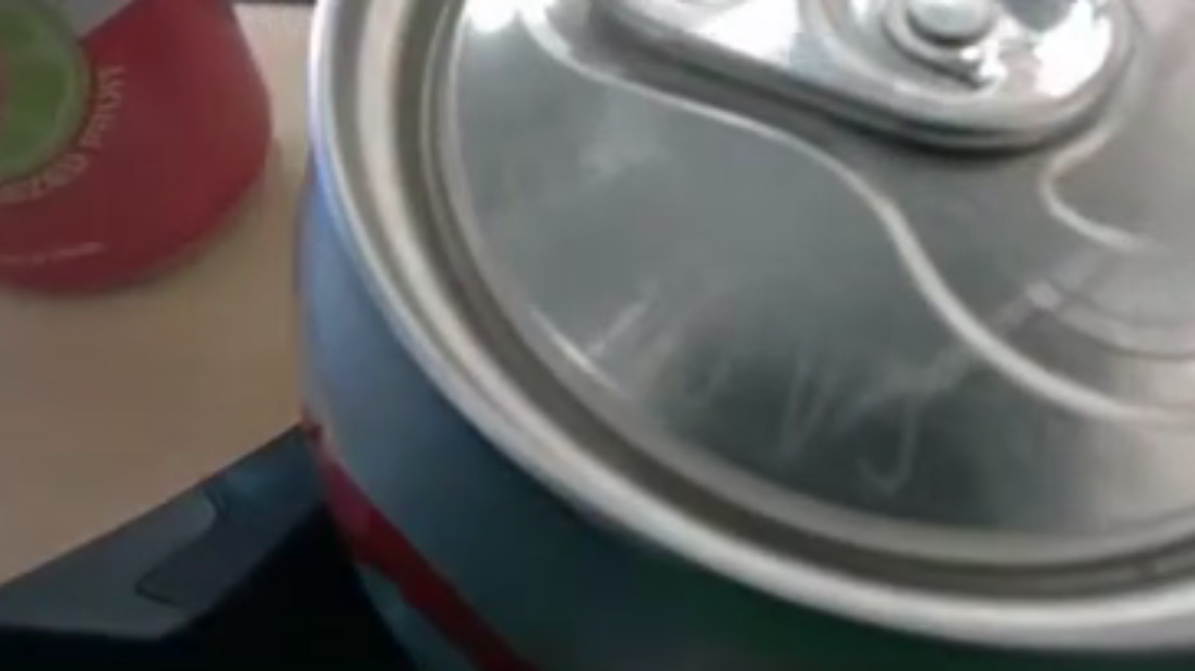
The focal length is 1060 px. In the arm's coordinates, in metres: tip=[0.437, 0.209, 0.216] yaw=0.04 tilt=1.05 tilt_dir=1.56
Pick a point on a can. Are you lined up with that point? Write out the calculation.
Can: at (964, 250)
Going straight down, the gripper lands at: (791, 398)
Offset right in the picture ≈ 0.001 m
Offset up in the picture ≈ -0.019 m, after correcting for the viewing angle (in raw pixels, the point is above the landing spot)
Picture right, in the arm's axes = (cos(yaw), sin(yaw)) = (cos(0.04), sin(0.04)) = (0.999, 0.040)
Picture up, in the arm's axes = (-sin(yaw), cos(yaw)) = (-0.040, 0.999)
Move = offset right × picture right + offset up × picture up = 0.001 × (0.999, 0.040) + (-0.019) × (-0.040, 0.999) = (0.002, -0.019) m
Goal = tip + move = (0.437, 0.209) + (0.002, -0.019) = (0.439, 0.190) m
Length of the move = √(0.002² + (-0.019)²) = 0.019 m
Lined up (within 0.02 m)? 0.019 < 0.02, so yes
